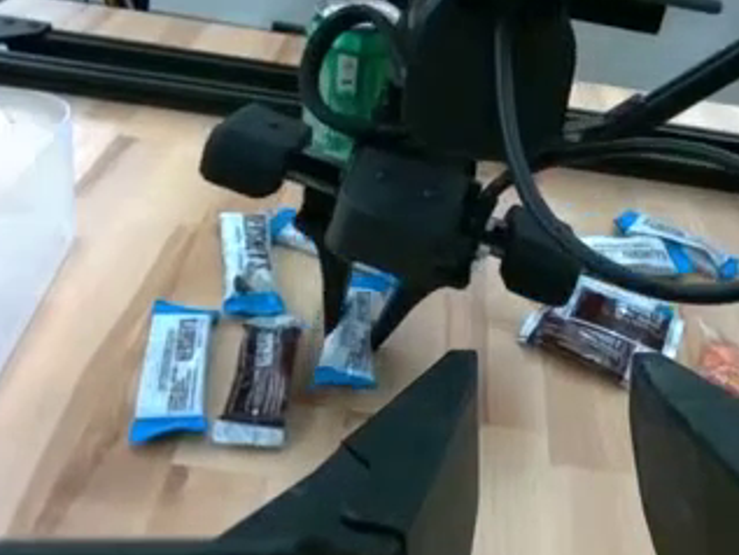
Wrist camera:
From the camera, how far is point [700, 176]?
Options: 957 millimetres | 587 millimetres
587 millimetres
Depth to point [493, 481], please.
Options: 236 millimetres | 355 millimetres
355 millimetres
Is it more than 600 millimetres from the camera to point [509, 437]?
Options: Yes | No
No
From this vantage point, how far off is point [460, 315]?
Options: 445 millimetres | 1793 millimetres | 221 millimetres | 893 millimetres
445 millimetres
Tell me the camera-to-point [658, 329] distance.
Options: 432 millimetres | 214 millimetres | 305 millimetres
432 millimetres
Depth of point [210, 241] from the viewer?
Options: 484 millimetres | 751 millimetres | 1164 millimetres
484 millimetres
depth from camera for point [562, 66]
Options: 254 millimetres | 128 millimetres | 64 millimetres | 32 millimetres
254 millimetres
